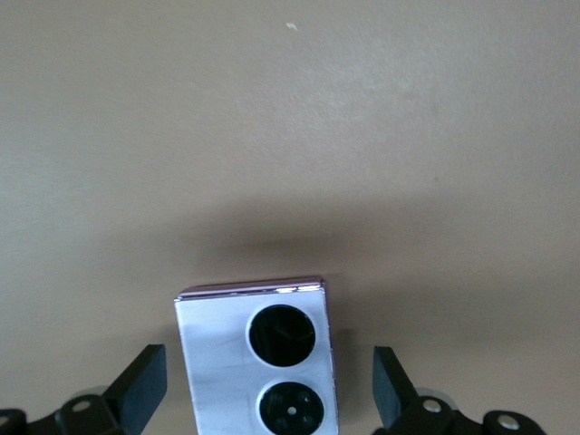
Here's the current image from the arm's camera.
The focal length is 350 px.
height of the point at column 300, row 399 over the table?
Its height is 0.016 m.

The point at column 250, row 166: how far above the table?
It's 0.000 m up.

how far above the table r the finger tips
The drop is 0.020 m.

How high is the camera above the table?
It's 0.173 m up.

